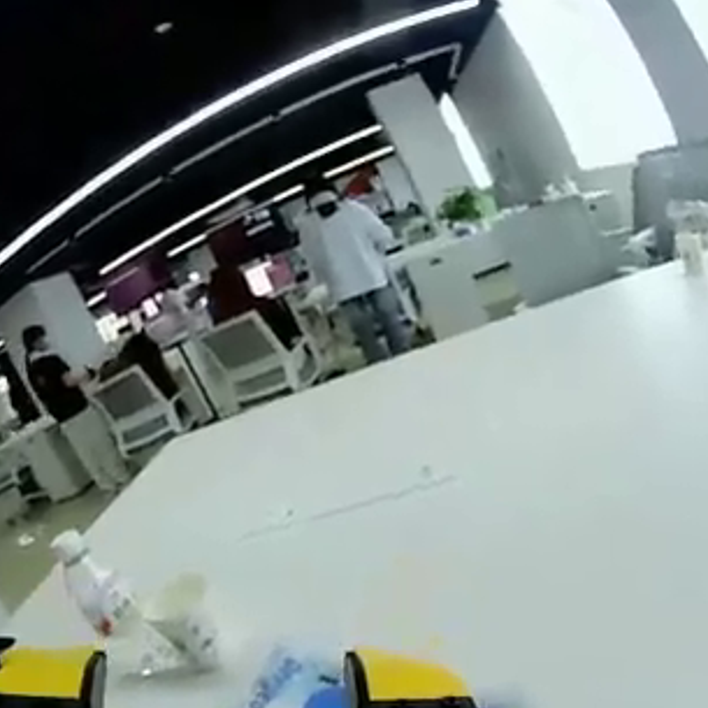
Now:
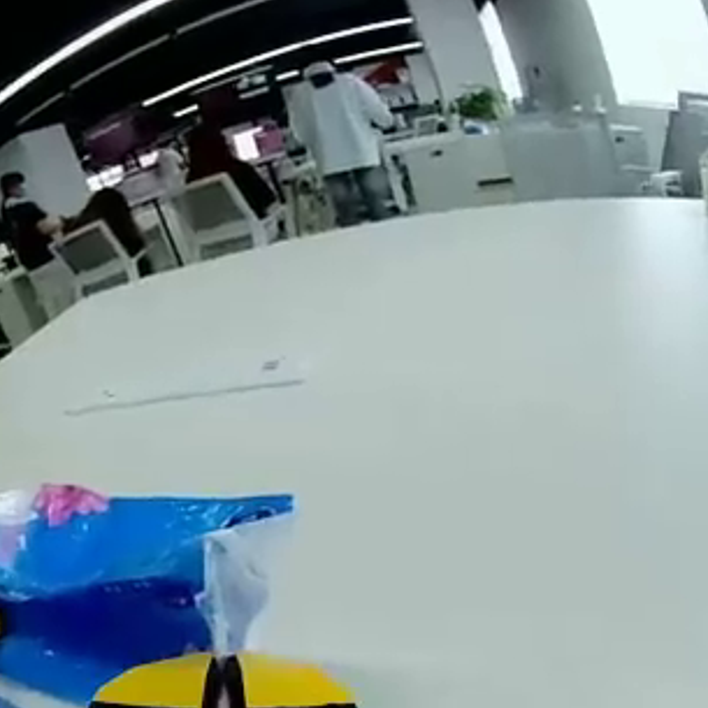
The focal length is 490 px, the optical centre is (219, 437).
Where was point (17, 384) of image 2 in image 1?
[154, 519]
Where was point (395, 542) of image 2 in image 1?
[575, 545]
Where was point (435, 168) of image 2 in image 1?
[436, 275]
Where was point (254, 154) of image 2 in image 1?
[268, 288]
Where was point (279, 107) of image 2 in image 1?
[291, 242]
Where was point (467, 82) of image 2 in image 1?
[448, 186]
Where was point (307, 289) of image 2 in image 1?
[413, 409]
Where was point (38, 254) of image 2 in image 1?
[70, 403]
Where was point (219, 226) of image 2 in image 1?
[252, 362]
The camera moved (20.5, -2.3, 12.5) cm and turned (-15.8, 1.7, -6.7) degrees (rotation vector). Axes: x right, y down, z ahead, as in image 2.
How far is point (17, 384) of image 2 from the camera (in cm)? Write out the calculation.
Match in image 1: (154, 519)
Lens distortion: too large to triangulate
Depth: about 77.4 cm
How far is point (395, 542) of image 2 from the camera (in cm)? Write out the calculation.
Match in image 1: (575, 545)
Lens distortion: too large to triangulate
Depth: about 24.7 cm
